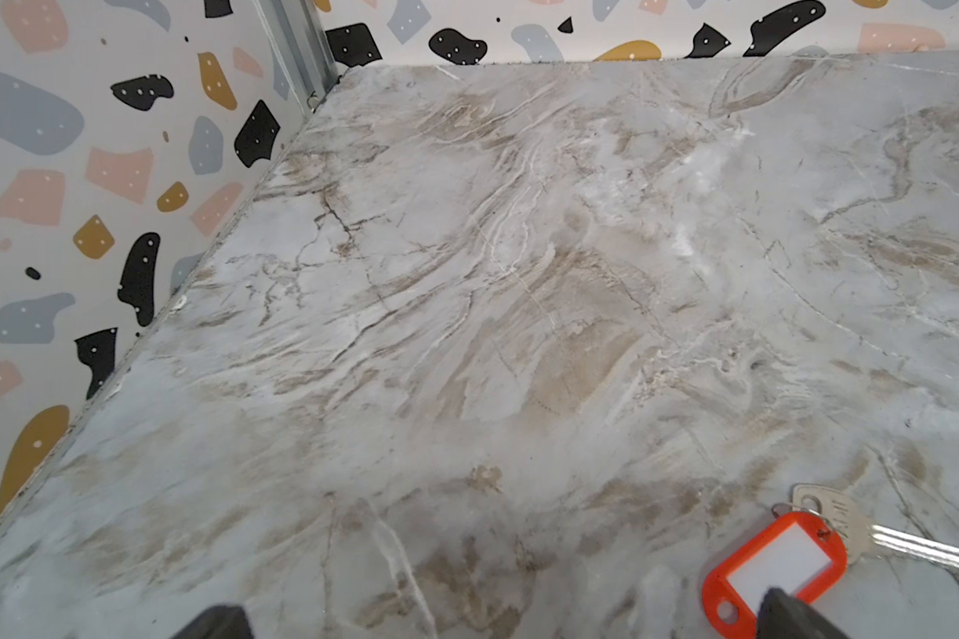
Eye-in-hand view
Prompt: Along the line the hand is pointing, how far ahead of the fingertips does the red-tagged key lie? A rough figure will do. Answer in a sentence.
Response: For the fingertips to be even with the red-tagged key, the arm must advance 5 centimeters.

Prompt: left or right of the jaws: the red-tagged key
Answer in a sentence.
Response: To grasp the red-tagged key, the jaws have to slide right.

